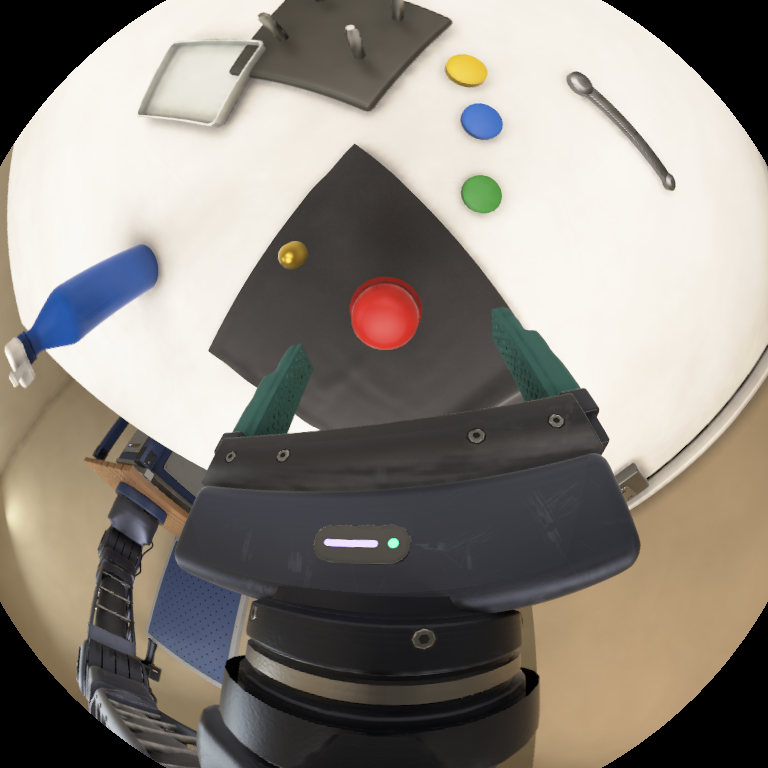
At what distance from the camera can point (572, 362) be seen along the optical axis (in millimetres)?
285

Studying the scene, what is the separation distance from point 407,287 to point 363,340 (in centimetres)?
4.7

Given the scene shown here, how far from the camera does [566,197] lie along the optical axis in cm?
16.8

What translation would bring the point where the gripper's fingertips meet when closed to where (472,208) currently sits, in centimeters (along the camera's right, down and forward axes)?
(6.9, -12.6, 3.6)

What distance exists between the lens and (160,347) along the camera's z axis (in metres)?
0.304

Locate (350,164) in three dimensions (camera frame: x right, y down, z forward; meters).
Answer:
(-0.028, -0.183, 0.168)

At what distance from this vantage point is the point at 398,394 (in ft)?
1.078

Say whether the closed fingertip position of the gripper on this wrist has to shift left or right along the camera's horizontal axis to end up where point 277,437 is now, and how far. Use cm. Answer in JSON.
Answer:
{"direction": "left", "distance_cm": 3.9}

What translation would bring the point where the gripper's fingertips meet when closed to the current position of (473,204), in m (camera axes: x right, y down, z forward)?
(0.069, -0.128, 0.032)

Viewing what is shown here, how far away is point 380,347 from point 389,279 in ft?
0.154

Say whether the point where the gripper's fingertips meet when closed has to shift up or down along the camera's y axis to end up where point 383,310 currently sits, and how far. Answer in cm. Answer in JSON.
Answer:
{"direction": "up", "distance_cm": 2.0}

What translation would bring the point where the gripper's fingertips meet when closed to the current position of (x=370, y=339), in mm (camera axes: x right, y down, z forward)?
(-16, -4, 25)

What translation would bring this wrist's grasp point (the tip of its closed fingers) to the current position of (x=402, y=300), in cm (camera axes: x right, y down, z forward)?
(0.4, -2.6, 0.9)

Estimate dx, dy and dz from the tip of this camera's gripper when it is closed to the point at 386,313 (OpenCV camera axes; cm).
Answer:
(-0.5, -1.8, 1.2)

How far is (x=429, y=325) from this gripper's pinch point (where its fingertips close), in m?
0.129

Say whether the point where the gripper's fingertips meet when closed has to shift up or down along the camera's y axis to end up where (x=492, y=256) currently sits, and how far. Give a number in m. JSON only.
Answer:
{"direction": "up", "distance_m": 0.096}

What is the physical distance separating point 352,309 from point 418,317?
4.5cm

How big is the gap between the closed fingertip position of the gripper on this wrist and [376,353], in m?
0.144

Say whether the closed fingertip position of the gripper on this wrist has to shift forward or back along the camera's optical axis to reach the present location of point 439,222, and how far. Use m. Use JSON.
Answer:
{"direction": "forward", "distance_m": 0.050}

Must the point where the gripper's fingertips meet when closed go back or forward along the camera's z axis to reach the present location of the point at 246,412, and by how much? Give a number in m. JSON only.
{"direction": "back", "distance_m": 0.040}
